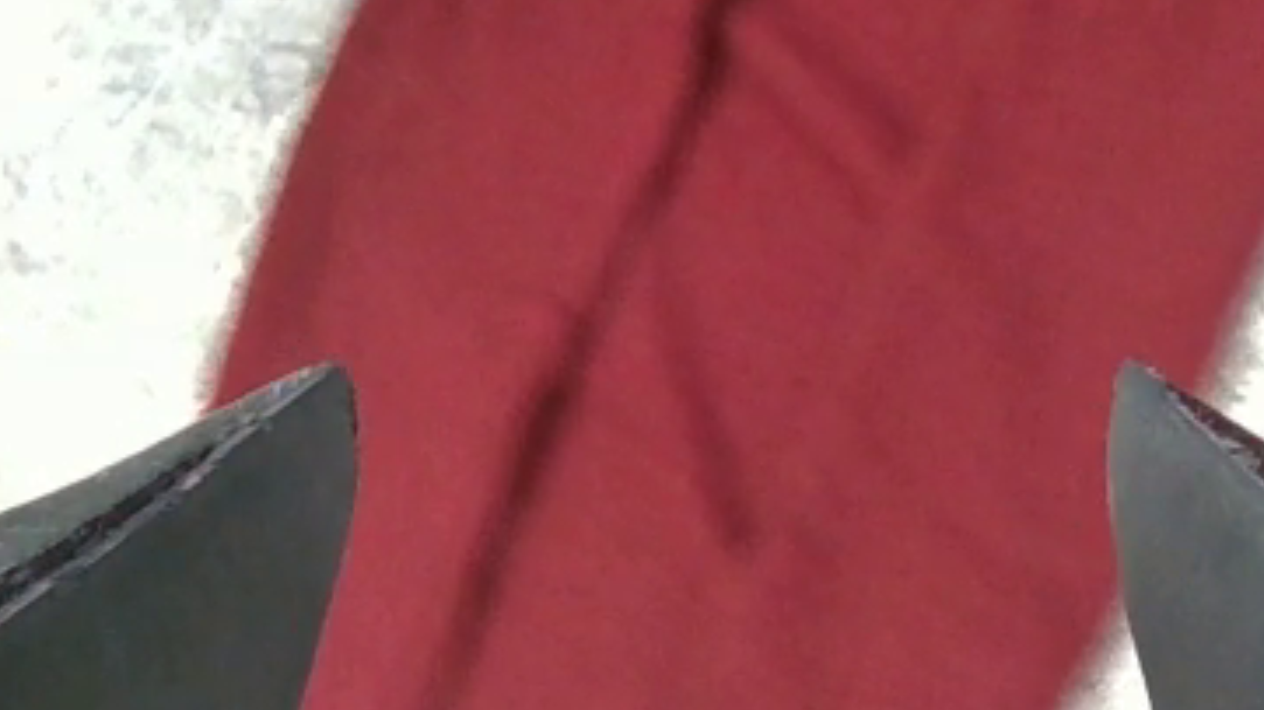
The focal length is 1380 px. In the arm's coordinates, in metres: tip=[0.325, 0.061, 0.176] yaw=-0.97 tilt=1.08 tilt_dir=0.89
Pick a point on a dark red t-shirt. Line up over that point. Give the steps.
Dark red t-shirt: pixel (852, 75)
Spot straight below the gripper: (1114, 416)
Gap right in the picture ≈ -0.059 m
Gap up in the picture ≈ 0.080 m
Picture right, in the arm's axes = (cos(yaw), sin(yaw)) = (cos(-0.97), sin(-0.97)) = (0.565, -0.825)
Picture up, in the arm's axes = (-sin(yaw), cos(yaw)) = (0.825, 0.565)
Move = gap right × picture right + gap up × picture up = -0.059 × (0.565, -0.825) + 0.080 × (0.825, 0.565) = (0.033, 0.094) m
Goal = tip + move = (0.325, 0.061) + (0.033, 0.094) = (0.358, 0.155) m
Length of the move = √(0.033² + 0.094²) = 0.100 m
Lined up already (within 0.02 m)? 0.100 ≥ 0.02, so no
